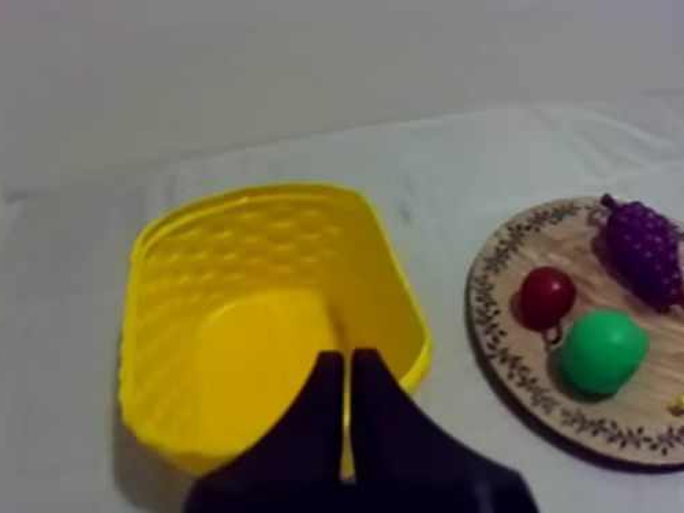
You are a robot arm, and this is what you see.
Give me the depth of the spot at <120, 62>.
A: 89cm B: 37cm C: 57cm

C

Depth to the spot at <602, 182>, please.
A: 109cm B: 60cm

B

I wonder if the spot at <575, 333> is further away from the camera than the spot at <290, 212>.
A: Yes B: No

B

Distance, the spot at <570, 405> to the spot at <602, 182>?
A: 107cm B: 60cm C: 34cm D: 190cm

C

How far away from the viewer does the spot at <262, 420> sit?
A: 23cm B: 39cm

B

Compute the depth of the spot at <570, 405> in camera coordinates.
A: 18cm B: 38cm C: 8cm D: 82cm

B

